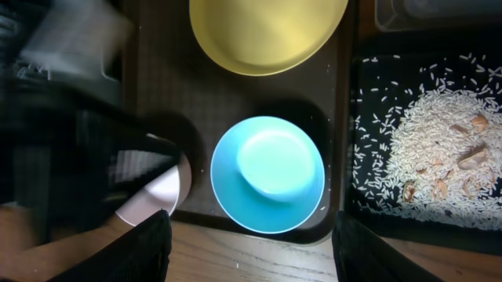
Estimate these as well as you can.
estimated depth of the brown tray located at (190,98) ... 337 mm
estimated depth of the light blue bowl ... 300 mm
estimated depth of the black tray located at (422,48) ... 249 mm
the light blue bowl breadth ... 124 mm
